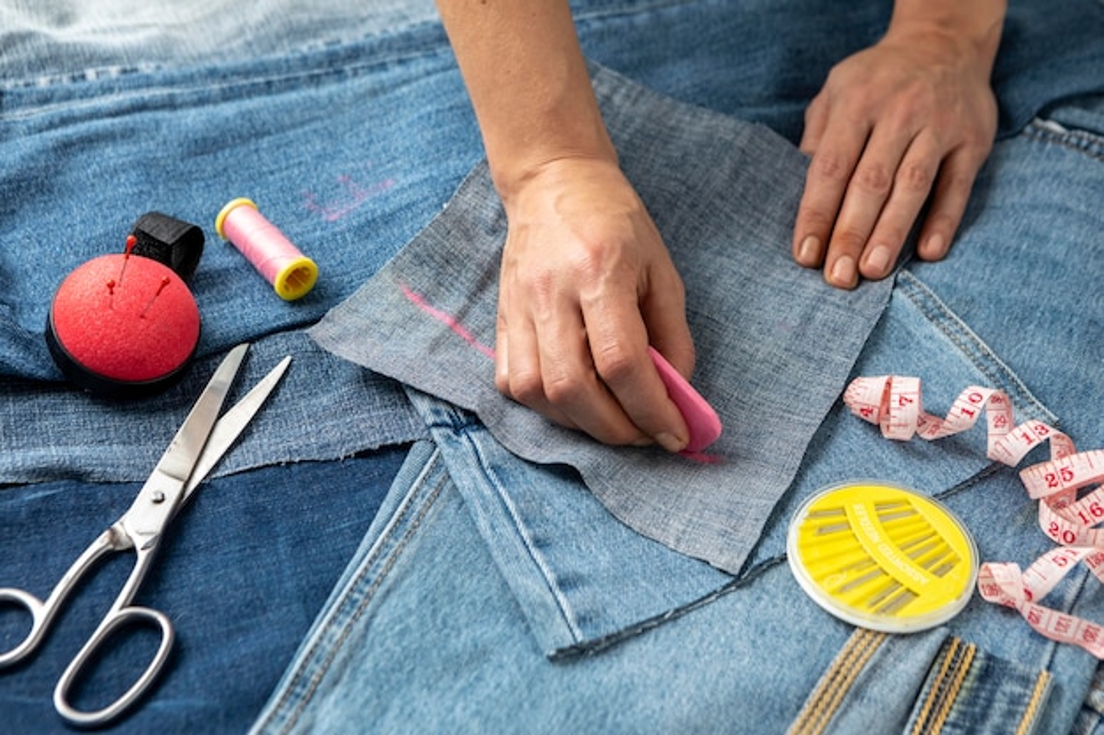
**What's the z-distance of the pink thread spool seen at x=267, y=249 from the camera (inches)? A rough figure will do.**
24 in

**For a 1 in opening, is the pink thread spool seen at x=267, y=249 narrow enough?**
yes

